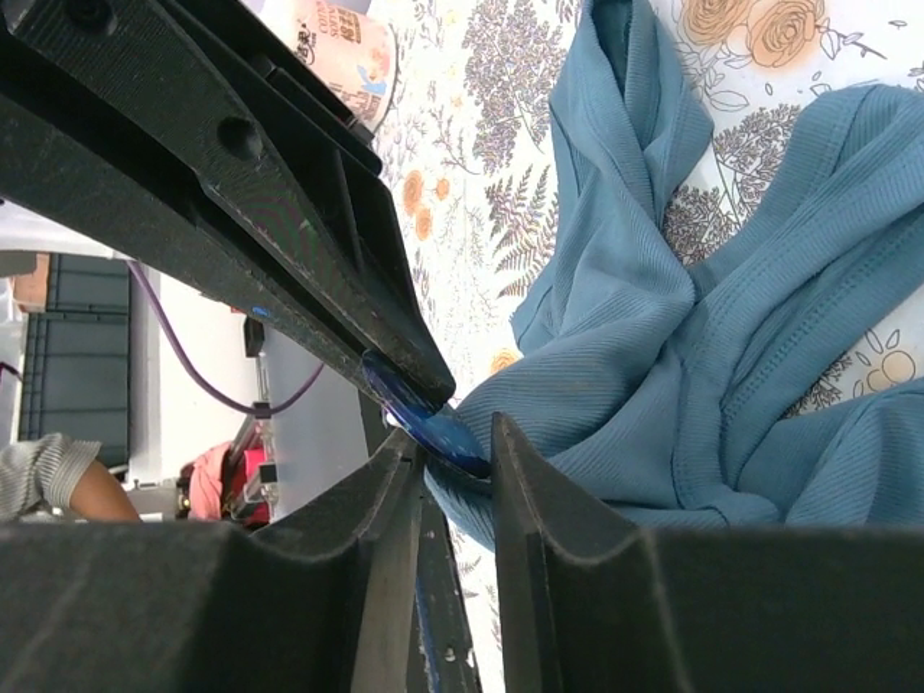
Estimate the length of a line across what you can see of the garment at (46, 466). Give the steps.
True size ≈ 11.7 cm
Edge pixels: (40, 439), (55, 506)
Size in pixels = √((55 - 40)² + (506 - 439)²) = 69 px
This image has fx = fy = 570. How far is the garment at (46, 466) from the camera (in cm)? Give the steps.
Distance from the camera = focal length × true size / size in pixels = 570 × 11.7 / 69 = 96.7 cm
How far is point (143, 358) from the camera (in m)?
2.310
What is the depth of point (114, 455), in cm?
213.4
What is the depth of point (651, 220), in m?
0.260
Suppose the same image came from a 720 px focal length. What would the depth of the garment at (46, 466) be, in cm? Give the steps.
Distance from the camera = focal length × true size / size in pixels = 720 × 11.7 / 69 = 122.1 cm
